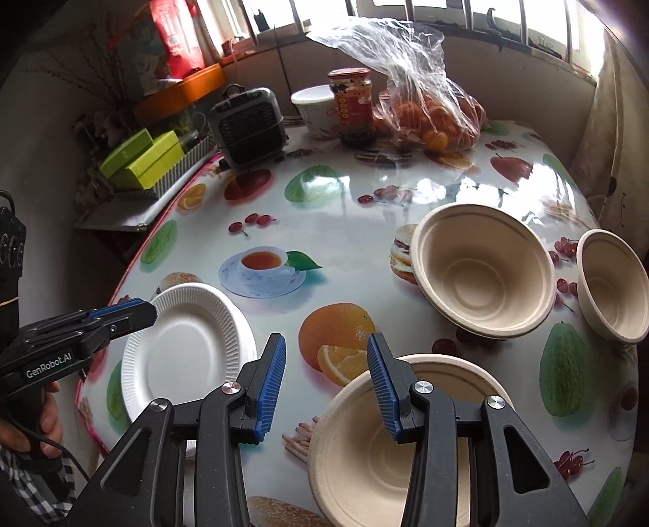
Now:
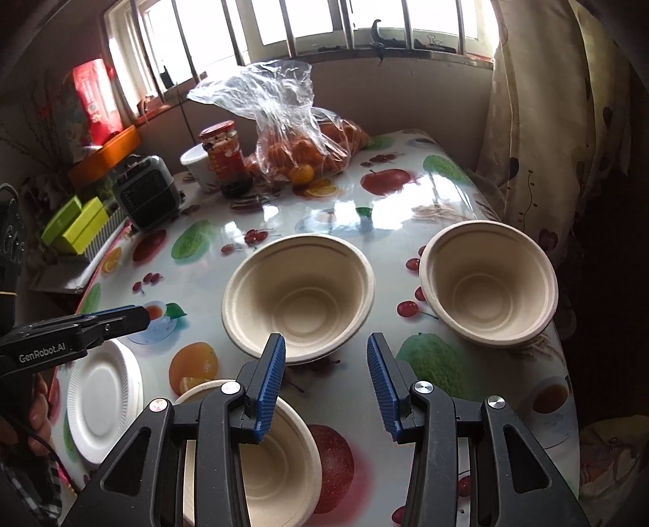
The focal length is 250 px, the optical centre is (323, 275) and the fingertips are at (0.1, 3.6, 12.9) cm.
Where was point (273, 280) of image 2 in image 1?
[446, 244]
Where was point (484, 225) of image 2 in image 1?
[611, 237]
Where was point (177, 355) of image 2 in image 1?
[310, 317]
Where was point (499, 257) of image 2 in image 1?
[614, 268]
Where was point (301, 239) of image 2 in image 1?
[481, 208]
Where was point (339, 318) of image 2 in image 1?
[506, 298]
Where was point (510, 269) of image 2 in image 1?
[619, 281]
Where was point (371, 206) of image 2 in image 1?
[505, 189]
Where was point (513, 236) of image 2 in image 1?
[628, 253]
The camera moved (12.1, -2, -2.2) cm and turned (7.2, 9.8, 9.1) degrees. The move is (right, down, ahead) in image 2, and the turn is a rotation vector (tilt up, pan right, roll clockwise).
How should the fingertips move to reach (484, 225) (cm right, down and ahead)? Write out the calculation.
Same point in image 1: (611, 237)
Lens distortion: too large to triangulate
Depth by eye ≈ 20.6 cm
Right of the camera ≈ 15.8 cm
Down from the camera ≈ -4.9 cm
Offset = (right, down, depth) − fingertips = (15.8, -4.9, 20.6) − (0.1, 3.6, 12.9) = (15.7, -8.5, 7.7) cm
Between the fingers? no
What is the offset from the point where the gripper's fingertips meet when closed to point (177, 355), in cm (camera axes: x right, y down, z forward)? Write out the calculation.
Same point in image 1: (310, 317)
Lens distortion: too large to triangulate
Depth by eye ≈ 23.2 cm
Right of the camera ≈ -16.2 cm
Down from the camera ≈ 8.8 cm
Offset = (right, down, depth) − fingertips = (-16.2, 8.8, 23.2) − (0.1, 3.6, 12.9) = (-16.3, 5.2, 10.3) cm
Between the fingers? no
